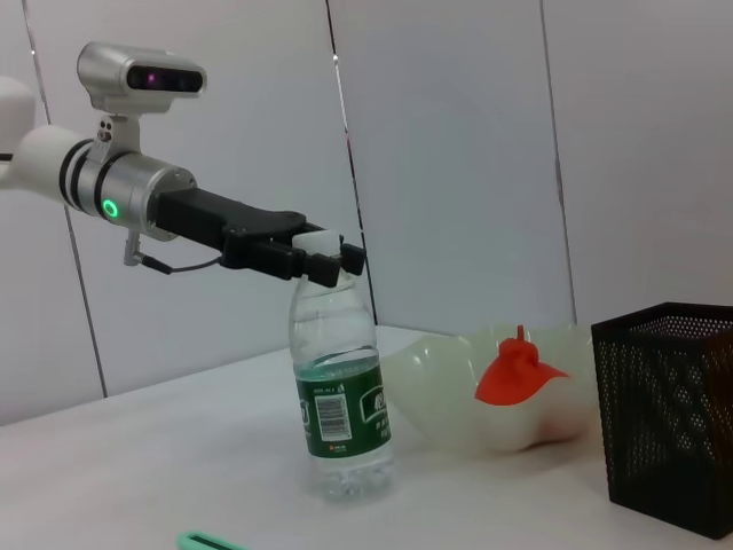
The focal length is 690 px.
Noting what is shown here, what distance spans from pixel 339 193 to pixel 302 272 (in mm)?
593

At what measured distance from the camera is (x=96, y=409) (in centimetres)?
81.7

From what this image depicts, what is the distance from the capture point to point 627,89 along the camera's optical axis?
0.632 meters

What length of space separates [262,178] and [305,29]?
0.226 meters

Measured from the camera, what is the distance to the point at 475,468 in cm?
49.9

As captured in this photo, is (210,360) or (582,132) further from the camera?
(210,360)

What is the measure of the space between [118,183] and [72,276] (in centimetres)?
41.6

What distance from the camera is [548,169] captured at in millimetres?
727

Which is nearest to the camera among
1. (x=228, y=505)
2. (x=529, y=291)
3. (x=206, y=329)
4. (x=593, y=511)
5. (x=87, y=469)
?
(x=593, y=511)

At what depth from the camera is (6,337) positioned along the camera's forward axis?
81.7 centimetres

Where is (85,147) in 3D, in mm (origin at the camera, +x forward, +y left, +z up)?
(502, 207, 93)

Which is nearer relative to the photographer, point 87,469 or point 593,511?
point 593,511

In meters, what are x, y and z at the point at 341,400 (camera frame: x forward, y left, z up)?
(0.454, 0.021, -0.081)

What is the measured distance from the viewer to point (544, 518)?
41.5 cm

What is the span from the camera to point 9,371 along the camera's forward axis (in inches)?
32.29

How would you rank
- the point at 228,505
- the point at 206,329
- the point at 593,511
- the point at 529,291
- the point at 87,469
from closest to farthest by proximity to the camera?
the point at 593,511
the point at 228,505
the point at 87,469
the point at 529,291
the point at 206,329

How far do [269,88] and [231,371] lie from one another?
39.6cm

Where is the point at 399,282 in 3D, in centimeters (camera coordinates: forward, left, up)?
(100.5, -3.6, -0.9)

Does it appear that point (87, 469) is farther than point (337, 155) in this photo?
No

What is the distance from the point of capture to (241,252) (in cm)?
45.1

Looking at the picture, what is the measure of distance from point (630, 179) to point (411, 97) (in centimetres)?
34.6

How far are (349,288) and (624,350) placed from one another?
18.0 centimetres

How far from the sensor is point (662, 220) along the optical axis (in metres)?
0.626
